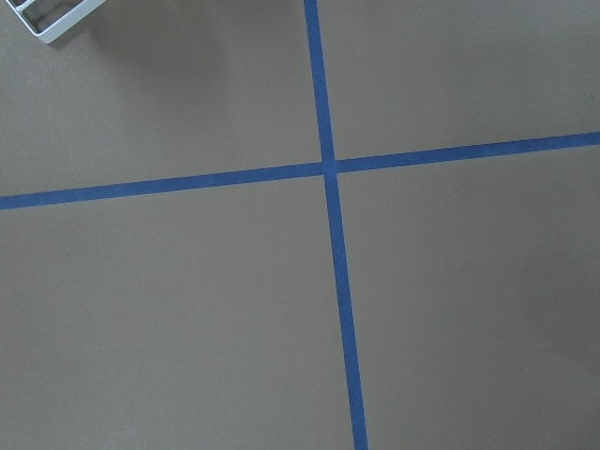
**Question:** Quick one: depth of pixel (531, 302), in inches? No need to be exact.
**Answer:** 14 inches.

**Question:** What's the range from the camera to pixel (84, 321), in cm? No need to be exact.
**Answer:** 38 centimeters.

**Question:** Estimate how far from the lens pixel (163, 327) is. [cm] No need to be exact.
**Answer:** Close to 37 centimeters.

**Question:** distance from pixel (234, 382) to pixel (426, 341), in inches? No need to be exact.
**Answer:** 6 inches or so.

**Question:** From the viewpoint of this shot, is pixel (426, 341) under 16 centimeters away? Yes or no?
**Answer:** no

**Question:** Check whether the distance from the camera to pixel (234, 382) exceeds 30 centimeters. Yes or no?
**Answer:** yes

